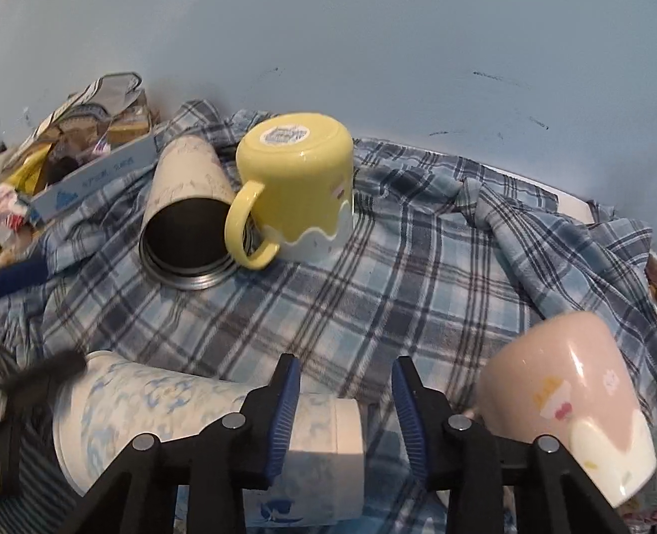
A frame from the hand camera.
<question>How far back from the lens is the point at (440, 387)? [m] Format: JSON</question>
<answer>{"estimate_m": 0.168}</answer>
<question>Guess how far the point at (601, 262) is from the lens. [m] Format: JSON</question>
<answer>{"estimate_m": 0.189}</answer>
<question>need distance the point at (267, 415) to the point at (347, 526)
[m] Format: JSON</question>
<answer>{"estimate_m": 0.105}</answer>
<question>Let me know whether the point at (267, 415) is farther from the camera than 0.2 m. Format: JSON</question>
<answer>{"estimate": false}</answer>
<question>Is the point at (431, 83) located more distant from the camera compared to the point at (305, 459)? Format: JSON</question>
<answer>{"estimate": true}</answer>
